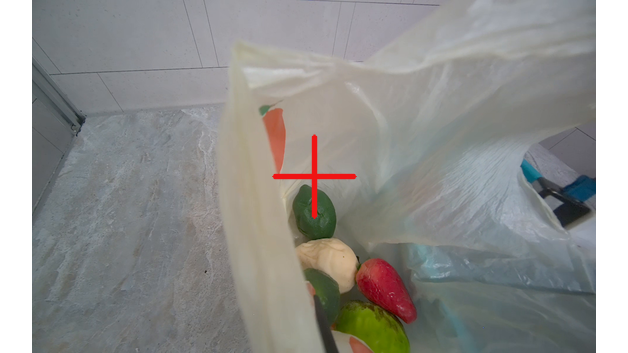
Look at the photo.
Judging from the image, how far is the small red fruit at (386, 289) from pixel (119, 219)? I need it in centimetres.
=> 38.6 centimetres.
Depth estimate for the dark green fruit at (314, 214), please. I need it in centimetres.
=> 23.7 centimetres.
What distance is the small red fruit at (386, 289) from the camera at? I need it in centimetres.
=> 17.7 centimetres.
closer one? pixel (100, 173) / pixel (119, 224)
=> Pixel (119, 224).
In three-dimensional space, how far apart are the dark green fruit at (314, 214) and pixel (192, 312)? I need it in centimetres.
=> 19.3 centimetres.
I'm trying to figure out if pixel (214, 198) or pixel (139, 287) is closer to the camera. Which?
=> Pixel (139, 287).
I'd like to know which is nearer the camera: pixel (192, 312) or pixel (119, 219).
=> Pixel (192, 312).
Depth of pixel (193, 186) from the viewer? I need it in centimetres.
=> 35.0 centimetres.
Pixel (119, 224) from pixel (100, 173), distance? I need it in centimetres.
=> 12.0 centimetres.
